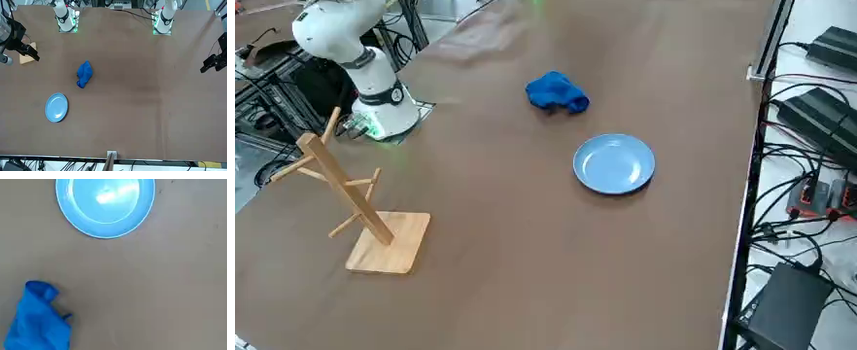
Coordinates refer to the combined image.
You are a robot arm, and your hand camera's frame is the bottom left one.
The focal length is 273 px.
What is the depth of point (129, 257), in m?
0.597
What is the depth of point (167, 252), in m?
0.600
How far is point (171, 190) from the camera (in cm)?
57.5
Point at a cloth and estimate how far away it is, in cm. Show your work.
Location: (38, 329)
Opposite edges: (14, 316), (70, 335)
Apparent span = sqrt((70 - 14)^2 + (335 - 316)^2) = 59 px
True span ≈ 12.4 cm
Distance from the camera = focal length * true span / apparent span = 273 * 12.4 / 59 = 57.4 cm
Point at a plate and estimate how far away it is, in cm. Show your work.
Location: (105, 186)
Opposite edges: (55, 186), (155, 186)
Apparent span = 155 - 55 = 100 px
True span ≈ 19.9 cm
Distance from the camera = focal length * true span / apparent span = 273 * 19.9 / 100 = 54.3 cm
